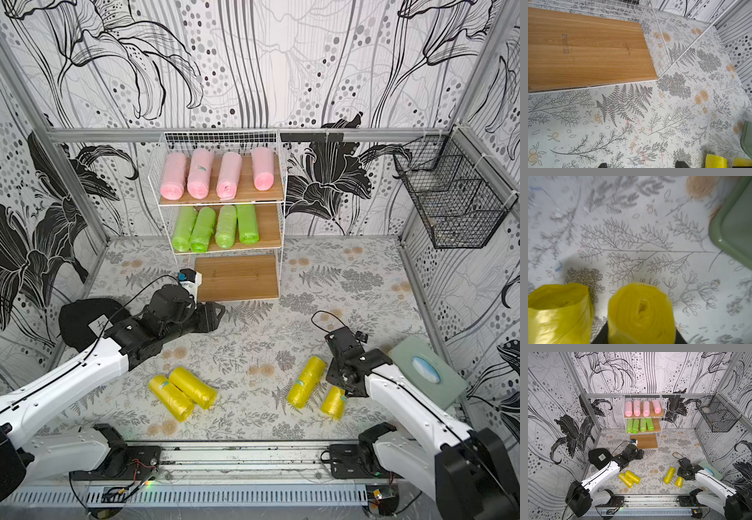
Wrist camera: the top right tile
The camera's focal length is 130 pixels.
Tool tip up/down in camera frame to the bottom board at (585, 49): Up.
gripper lateral delta to the bottom board at (585, 49): 131 mm left.
fingertip plane to the bottom board at (585, 49): 253 mm.
